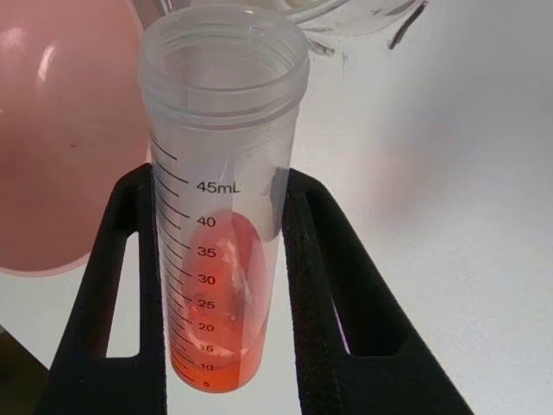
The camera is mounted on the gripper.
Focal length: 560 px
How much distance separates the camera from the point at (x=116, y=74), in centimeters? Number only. 27.1
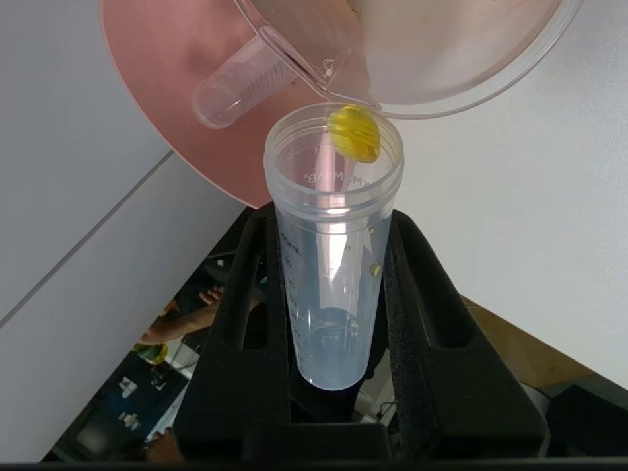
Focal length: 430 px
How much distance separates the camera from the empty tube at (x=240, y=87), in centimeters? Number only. 23.6
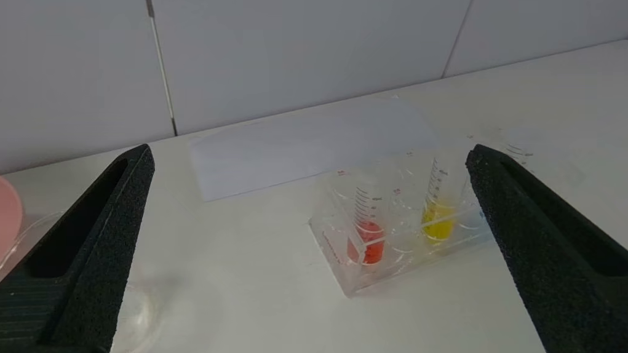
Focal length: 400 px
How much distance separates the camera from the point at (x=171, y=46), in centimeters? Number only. 39.7
